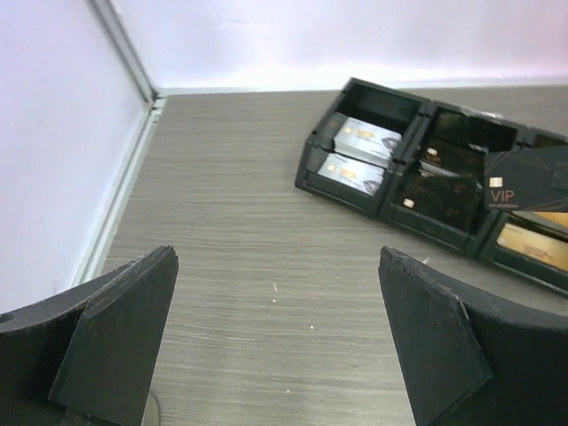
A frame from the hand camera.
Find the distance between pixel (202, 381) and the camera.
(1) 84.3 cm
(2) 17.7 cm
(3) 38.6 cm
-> 3
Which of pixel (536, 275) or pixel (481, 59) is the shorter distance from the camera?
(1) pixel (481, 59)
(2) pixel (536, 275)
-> 2
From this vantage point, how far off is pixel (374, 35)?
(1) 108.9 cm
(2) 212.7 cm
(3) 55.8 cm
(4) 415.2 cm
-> 3
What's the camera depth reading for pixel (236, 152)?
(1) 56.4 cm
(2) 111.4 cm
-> 1
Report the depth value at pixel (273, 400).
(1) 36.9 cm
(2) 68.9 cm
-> 1
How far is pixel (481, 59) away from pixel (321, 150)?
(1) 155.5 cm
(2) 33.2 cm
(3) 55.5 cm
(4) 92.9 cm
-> 2
